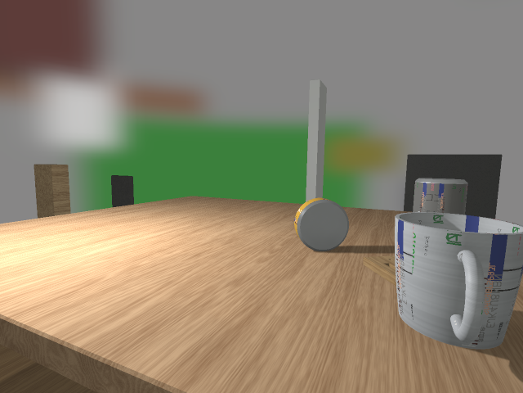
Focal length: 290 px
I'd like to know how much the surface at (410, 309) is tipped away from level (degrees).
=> 82
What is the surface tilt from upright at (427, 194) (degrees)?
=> 0
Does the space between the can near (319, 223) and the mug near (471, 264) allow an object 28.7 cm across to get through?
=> nope
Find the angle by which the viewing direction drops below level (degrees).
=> 6
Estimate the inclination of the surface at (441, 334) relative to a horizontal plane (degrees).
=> 82
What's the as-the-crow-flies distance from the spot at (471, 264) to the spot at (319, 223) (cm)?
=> 27.6
